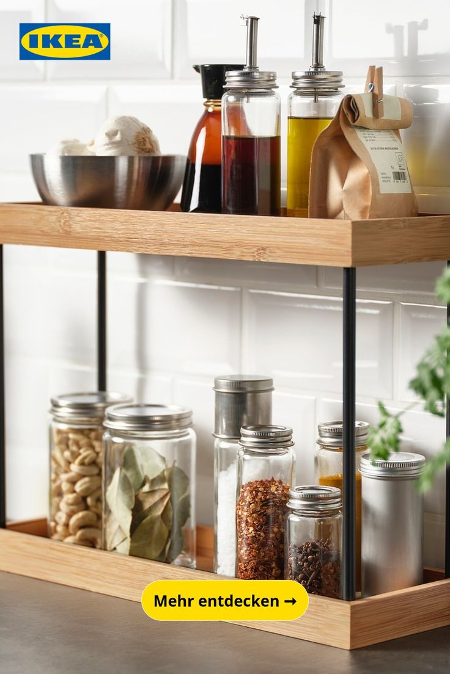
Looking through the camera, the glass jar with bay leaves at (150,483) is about 5.2 feet away.
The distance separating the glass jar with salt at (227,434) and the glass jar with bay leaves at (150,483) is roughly 0.3 feet.
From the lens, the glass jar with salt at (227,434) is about 5.1 feet away.
